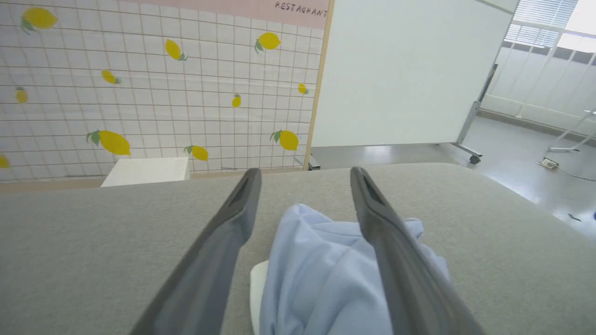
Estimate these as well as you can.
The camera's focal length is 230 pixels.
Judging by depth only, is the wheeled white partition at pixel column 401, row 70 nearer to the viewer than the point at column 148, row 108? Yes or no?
No

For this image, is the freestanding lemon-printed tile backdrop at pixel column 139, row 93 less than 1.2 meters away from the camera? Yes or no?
Yes

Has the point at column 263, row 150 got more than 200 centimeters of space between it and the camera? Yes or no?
No

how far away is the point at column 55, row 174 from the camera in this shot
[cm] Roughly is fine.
72 centimeters

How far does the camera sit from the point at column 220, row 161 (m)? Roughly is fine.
0.89 meters

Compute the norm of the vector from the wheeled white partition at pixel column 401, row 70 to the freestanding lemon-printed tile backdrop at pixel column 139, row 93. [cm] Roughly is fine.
114 centimeters

